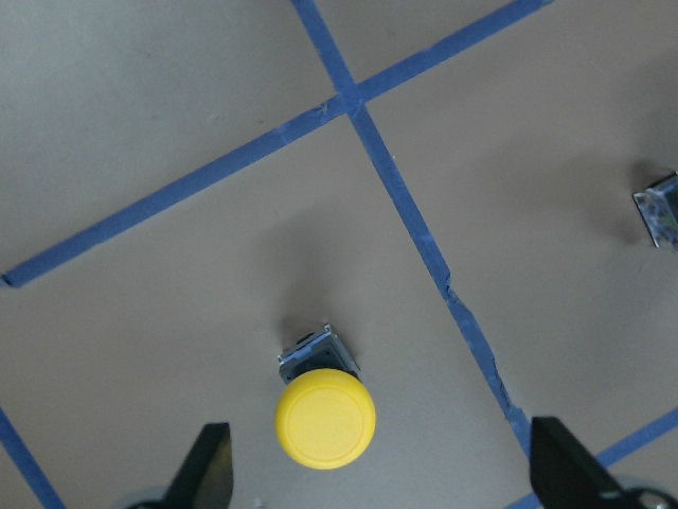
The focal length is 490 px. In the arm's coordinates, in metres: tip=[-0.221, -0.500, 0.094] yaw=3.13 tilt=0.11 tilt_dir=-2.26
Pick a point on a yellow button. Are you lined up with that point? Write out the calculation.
Yellow button: pixel (325, 414)
Spot straight below the gripper: (368, 406)
Error right in the image ≈ -0.016 m
Error up in the image ≈ -0.002 m
Image right, in the arm's axes = (cos(yaw), sin(yaw)) = (cos(3.13), sin(3.13)) = (-1.000, 0.012)
Image up, in the arm's axes = (-sin(yaw), cos(yaw)) = (-0.012, -1.000)
Move = error right × image right + error up × image up = -0.016 × (-1.000, 0.012) + (-0.002) × (-0.012, -1.000) = (0.016, 0.002) m
New position = tip + move = (-0.221, -0.500) + (0.016, 0.002) = (-0.205, -0.498) m
Length of the move = √(0.016² + 0.002²) = 0.016 m
Lined up (within 0.02 m)? 0.016 < 0.02, so yes
